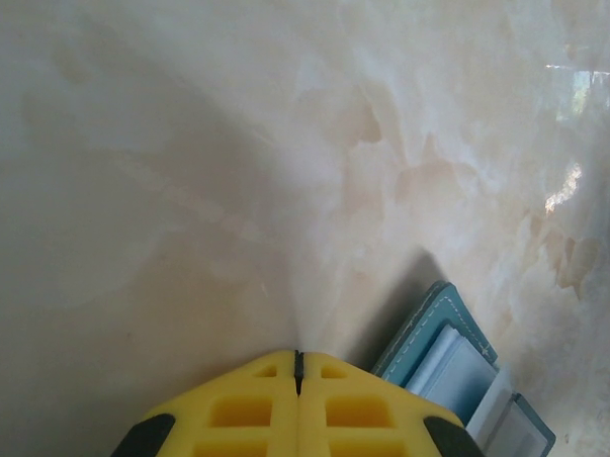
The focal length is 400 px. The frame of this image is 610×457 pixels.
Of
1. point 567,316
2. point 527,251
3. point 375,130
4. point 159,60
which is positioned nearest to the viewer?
point 159,60

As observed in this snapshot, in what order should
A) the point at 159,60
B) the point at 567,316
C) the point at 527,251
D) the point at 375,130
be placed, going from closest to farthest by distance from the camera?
the point at 159,60, the point at 375,130, the point at 527,251, the point at 567,316

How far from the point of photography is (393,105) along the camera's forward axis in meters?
0.093

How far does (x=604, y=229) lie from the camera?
18.9 centimetres

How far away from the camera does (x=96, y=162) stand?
0.061 m

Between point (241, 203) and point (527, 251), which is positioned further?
point (527, 251)

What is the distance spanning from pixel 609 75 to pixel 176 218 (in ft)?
0.558

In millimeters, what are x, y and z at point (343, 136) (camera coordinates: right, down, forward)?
(8, -20, 87)

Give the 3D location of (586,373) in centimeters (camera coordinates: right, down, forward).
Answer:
(16.2, 8.3, 23.0)

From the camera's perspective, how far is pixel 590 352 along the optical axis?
22.4 cm

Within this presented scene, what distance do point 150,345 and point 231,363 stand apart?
19 mm

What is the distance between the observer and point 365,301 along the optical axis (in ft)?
0.345

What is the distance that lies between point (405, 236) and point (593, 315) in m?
0.169

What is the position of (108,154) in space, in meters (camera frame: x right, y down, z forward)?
(-0.031, -0.012, 0.062)

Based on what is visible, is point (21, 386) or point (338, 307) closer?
point (21, 386)

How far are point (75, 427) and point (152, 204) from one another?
42 mm

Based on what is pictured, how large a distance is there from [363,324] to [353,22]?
2.86 inches

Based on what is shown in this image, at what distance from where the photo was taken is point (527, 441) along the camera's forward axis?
165mm

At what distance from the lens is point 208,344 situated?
0.265ft

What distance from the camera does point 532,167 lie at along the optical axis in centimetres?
13.7

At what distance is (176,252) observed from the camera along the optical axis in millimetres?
72

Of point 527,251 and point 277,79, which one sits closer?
point 277,79

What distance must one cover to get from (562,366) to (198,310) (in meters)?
0.206
